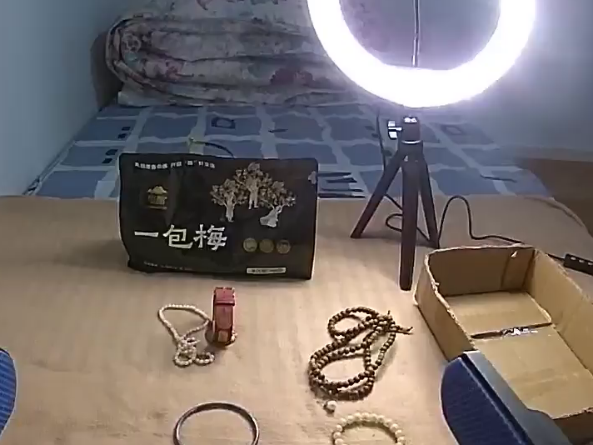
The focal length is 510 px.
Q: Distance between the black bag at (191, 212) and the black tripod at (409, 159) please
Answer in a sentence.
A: Taking depth into account, the black bag at (191, 212) and the black tripod at (409, 159) are 10.7 inches apart.
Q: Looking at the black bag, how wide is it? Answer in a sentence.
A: The black bag is approximately 5.6 inches in width.
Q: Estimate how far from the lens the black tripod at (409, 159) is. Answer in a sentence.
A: The z-distance from the camera to the black tripod at (409, 159) is 23.4 inches.
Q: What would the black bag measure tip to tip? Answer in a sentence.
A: Taking its longest dimension, the black bag measures about 9.2 inches.
